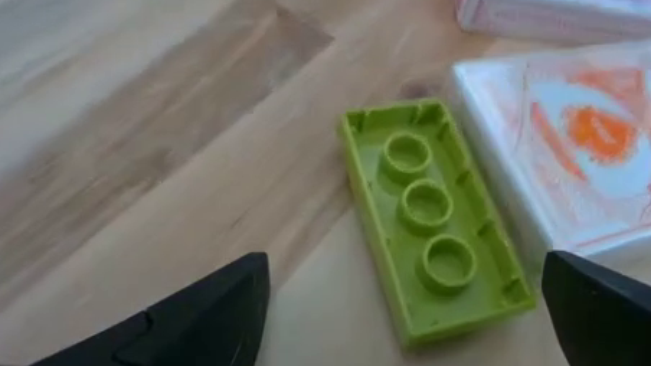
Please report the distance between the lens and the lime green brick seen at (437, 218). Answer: 11.7 cm.
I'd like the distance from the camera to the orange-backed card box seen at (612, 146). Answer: 12.3 cm.
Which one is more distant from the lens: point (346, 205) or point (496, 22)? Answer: Point (496, 22).
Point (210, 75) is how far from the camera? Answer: 15.1 cm.
